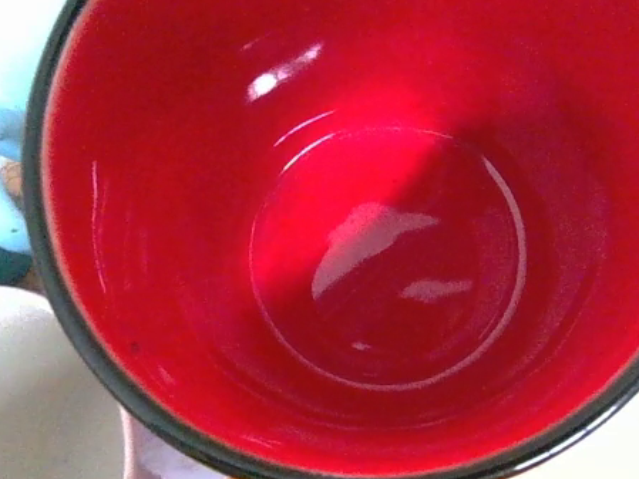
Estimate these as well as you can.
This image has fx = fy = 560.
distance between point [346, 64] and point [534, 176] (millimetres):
44
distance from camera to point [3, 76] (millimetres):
142
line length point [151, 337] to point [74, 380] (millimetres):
155
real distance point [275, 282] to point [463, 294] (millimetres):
43
